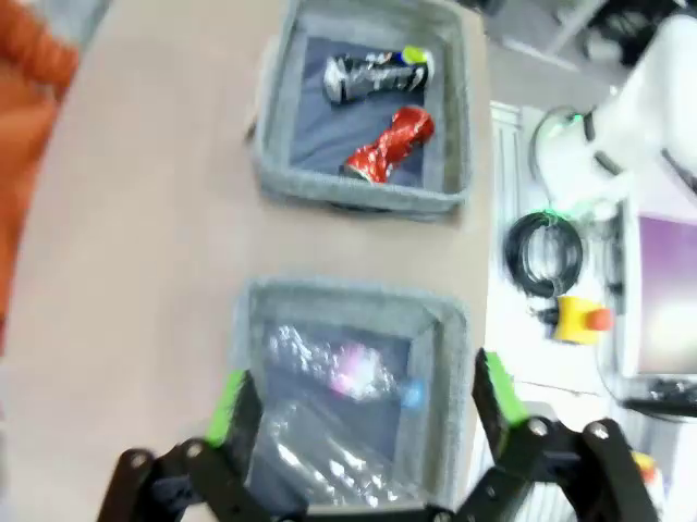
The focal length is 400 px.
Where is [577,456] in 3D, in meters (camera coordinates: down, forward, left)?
(0.052, 0.088, -0.063)

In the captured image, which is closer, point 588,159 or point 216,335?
point 216,335

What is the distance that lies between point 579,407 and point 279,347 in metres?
0.46

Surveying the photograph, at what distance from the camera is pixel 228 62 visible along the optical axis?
46.3cm

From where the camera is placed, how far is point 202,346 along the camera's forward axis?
15.74 inches

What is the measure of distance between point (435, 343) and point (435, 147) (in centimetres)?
24.3

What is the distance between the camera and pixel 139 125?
429mm

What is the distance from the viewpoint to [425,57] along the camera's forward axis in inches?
17.59

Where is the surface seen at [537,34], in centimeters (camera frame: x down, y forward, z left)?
(-124.9, 169.2, -100.7)

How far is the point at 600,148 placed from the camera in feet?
1.61

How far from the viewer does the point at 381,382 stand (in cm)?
37.7

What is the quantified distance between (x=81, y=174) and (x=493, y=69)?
174.6cm

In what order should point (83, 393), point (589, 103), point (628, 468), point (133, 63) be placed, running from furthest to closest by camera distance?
1. point (589, 103)
2. point (133, 63)
3. point (83, 393)
4. point (628, 468)

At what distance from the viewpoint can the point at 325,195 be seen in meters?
0.40

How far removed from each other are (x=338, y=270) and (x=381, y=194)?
10.2cm

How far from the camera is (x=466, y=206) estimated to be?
1.584ft

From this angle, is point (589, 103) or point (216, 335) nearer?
point (216, 335)

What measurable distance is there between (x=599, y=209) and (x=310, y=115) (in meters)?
0.54

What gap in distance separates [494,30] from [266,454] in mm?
1809

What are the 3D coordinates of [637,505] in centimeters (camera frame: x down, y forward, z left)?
(5.5, 6.1, -6.7)

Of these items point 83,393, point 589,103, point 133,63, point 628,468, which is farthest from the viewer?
point 589,103

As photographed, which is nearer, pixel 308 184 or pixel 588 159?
pixel 308 184

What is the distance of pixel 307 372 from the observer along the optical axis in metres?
0.41
